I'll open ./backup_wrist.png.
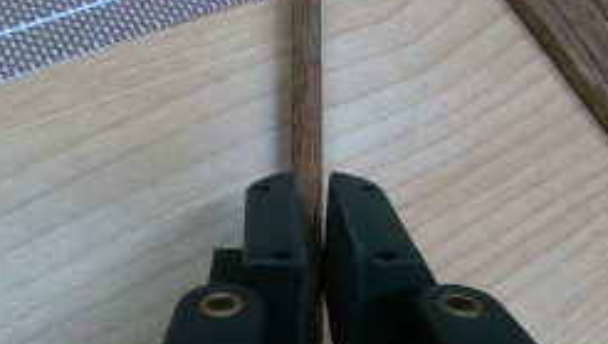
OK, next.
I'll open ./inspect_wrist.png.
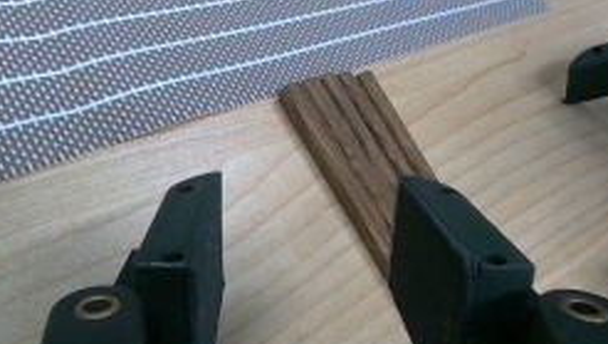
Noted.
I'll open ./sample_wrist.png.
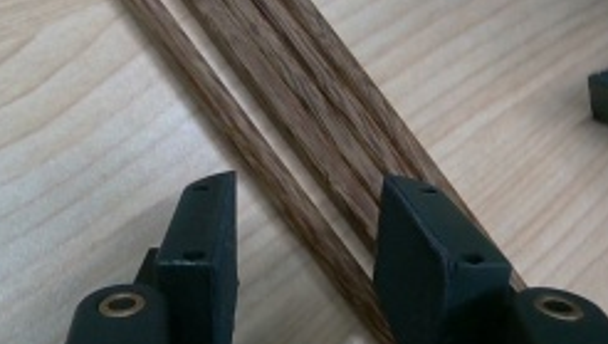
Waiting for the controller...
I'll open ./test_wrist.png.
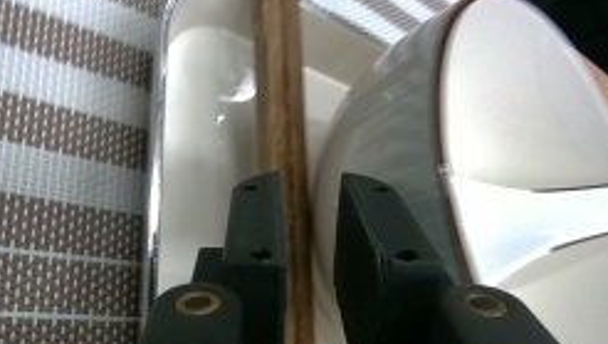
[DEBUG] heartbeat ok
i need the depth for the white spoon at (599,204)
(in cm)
approximately 16.3 centimeters

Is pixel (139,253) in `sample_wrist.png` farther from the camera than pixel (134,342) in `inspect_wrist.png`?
yes

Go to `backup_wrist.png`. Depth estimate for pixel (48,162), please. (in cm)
approximately 11.3 centimeters

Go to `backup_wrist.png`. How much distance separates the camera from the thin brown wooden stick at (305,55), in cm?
approximately 12.3 centimeters

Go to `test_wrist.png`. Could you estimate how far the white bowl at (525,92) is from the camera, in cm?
approximately 16.6 centimeters

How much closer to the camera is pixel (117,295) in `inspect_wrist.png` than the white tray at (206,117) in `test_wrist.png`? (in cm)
7.7 centimeters

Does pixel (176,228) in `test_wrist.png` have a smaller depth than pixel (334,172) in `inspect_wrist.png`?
yes

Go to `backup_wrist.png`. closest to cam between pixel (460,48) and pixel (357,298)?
pixel (357,298)

